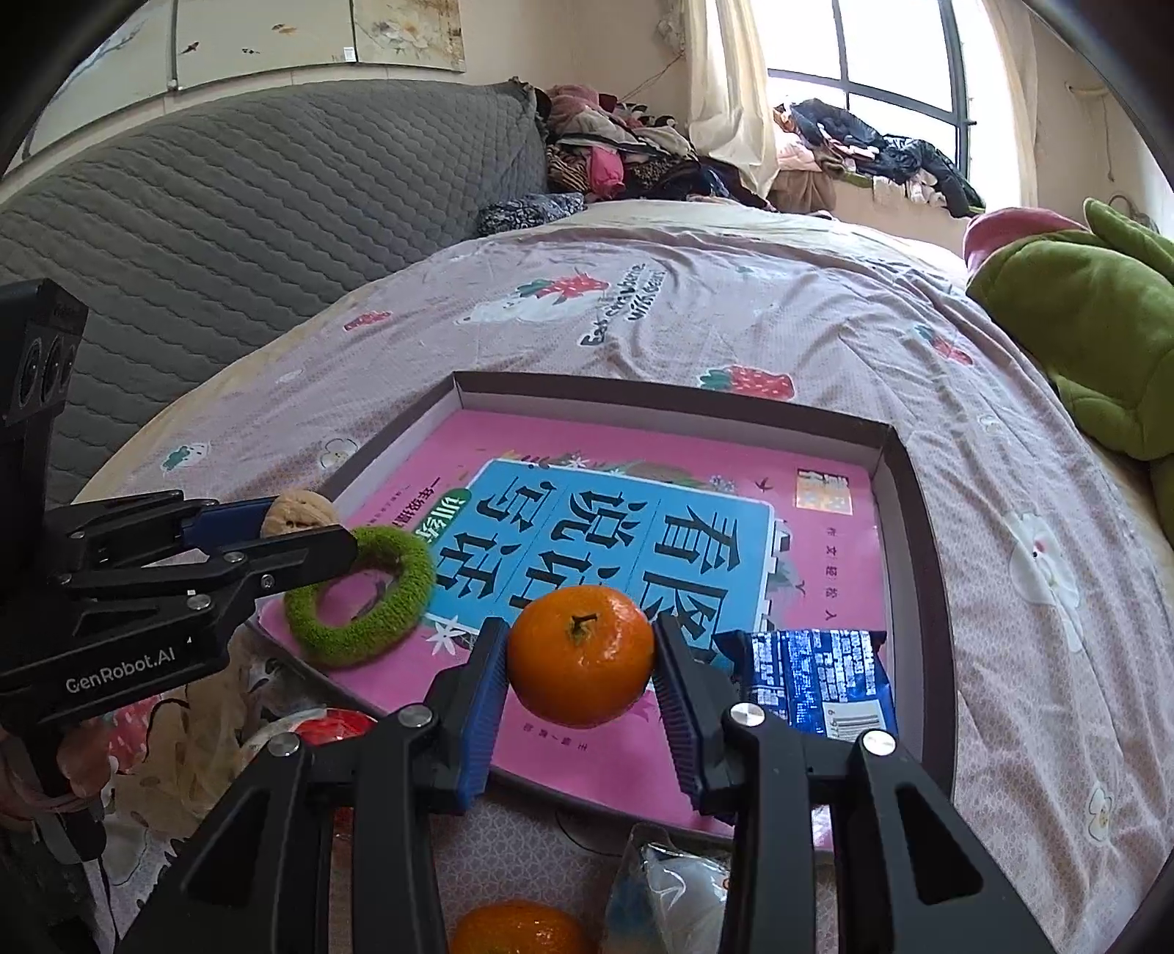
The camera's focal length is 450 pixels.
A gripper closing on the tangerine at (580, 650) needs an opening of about 3.6 centimeters.
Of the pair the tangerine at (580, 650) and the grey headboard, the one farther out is the grey headboard.
